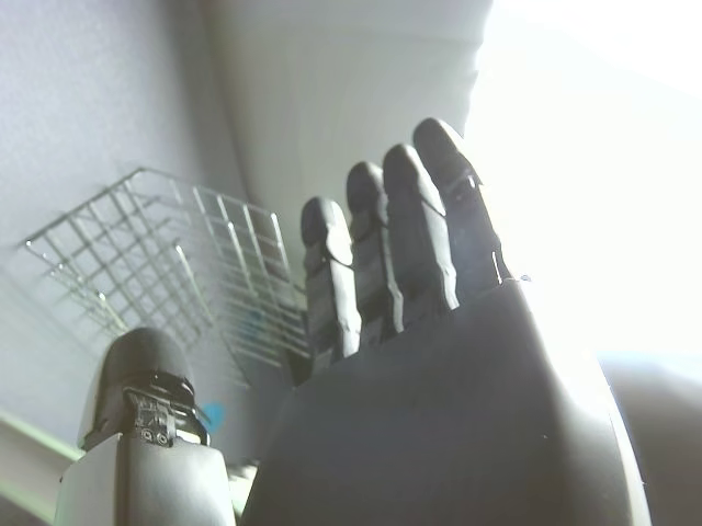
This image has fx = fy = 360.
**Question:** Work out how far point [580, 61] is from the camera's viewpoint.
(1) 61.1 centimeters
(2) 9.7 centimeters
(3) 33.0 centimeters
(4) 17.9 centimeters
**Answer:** (3)

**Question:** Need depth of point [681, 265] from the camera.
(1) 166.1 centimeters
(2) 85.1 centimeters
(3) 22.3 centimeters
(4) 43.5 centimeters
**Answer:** (4)

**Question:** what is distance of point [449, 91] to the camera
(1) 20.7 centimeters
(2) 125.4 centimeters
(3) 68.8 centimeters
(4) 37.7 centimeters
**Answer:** (4)

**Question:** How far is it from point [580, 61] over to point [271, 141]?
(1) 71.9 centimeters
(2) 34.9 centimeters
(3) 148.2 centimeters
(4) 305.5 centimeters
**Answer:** (2)

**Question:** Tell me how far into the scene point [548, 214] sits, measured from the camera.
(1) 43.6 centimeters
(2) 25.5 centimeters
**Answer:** (1)

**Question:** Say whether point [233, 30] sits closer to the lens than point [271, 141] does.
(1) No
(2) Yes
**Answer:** (2)

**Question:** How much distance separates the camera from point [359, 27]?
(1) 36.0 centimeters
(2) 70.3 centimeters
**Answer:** (1)

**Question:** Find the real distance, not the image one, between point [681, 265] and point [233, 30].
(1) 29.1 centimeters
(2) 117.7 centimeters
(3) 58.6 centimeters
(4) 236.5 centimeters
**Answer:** (3)

